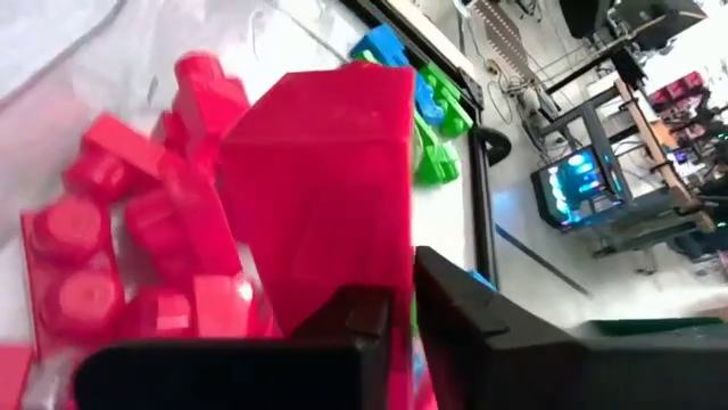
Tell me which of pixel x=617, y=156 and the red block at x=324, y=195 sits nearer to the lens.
red block at x=324, y=195

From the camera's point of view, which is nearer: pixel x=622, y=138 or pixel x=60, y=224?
pixel x=60, y=224

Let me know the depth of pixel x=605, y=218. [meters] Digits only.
2.99

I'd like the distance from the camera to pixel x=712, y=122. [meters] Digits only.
3.17

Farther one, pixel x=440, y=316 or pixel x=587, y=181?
pixel x=587, y=181

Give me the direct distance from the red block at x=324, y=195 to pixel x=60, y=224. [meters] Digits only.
0.15

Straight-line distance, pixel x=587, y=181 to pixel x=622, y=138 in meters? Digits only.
0.59

